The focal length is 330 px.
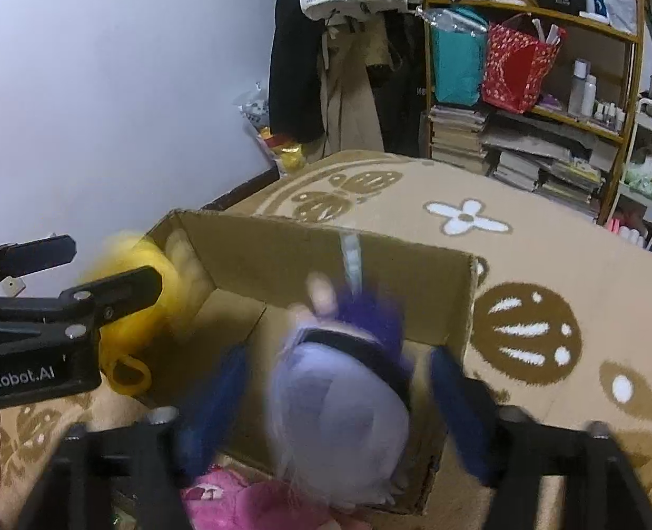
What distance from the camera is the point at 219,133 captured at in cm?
111.3

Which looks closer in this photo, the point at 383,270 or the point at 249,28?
the point at 383,270

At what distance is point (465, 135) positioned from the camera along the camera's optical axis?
95.1cm

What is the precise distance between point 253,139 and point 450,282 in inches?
48.02

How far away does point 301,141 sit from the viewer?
109.6 cm

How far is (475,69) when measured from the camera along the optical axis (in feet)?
2.491

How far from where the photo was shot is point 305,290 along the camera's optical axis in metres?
0.267

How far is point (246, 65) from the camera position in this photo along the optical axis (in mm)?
1035

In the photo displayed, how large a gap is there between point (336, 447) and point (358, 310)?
0.144ft

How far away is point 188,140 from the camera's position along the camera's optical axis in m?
1.046

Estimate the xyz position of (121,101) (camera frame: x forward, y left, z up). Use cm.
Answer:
(79.8, 66.4, 52.2)

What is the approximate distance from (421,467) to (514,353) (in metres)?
0.178

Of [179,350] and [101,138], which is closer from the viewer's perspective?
[179,350]

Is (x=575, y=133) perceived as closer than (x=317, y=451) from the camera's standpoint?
No

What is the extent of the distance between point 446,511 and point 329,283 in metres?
0.192

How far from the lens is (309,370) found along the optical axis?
0.081m

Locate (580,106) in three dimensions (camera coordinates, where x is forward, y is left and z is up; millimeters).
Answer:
(696, -796, 502)

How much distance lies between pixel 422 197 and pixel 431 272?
260 mm

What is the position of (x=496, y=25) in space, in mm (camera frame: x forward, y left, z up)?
(624, -466, 669)

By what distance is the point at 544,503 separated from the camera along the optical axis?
143 mm

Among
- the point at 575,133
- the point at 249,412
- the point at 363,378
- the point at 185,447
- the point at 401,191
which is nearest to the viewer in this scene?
the point at 185,447

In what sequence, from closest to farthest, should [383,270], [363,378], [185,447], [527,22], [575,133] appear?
[185,447], [363,378], [383,270], [527,22], [575,133]

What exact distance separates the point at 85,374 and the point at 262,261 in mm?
191
